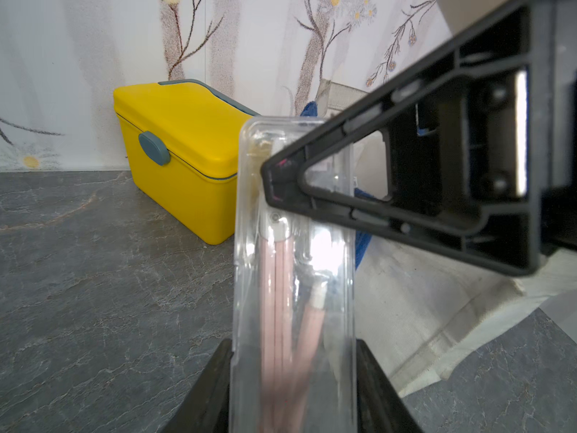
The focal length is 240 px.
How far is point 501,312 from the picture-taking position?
134 millimetres

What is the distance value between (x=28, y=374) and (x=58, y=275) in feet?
0.332

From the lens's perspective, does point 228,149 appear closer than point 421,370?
No

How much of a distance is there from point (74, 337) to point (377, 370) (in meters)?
0.321

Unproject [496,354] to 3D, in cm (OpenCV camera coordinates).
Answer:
(31.7, 19.7, 36.5)

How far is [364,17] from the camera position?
0.480 m

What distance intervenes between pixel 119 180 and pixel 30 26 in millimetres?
212

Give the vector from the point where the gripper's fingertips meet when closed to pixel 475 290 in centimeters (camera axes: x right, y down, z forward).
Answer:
(10.9, -0.8, 4.6)

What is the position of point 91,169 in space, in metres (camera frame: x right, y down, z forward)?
(-0.350, -0.078, 0.434)

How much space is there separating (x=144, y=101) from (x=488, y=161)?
37.5cm

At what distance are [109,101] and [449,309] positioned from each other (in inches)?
21.13

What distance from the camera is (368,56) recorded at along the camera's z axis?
53.5 centimetres

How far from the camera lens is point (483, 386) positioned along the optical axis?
0.325 m

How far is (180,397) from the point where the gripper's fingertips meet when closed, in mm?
220

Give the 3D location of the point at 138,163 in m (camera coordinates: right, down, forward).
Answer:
(-0.229, -0.075, 0.373)

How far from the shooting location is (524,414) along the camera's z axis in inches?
12.28

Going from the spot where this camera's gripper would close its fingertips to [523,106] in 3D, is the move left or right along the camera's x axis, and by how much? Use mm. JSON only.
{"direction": "right", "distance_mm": 51}

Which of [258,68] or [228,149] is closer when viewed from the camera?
[228,149]

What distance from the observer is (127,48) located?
0.383m

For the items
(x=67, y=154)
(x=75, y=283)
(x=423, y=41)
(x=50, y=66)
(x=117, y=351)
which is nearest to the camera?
(x=117, y=351)

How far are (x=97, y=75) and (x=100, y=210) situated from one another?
20.3 centimetres

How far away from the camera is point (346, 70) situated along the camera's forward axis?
536 mm

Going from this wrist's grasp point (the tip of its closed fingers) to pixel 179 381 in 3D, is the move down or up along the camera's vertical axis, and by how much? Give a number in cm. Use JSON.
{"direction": "down", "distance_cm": 11.0}

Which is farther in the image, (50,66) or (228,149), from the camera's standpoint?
(50,66)

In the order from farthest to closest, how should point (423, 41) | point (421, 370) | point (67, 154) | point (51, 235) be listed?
point (423, 41)
point (67, 154)
point (51, 235)
point (421, 370)

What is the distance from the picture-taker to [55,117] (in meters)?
0.397

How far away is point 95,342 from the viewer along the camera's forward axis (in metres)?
0.259
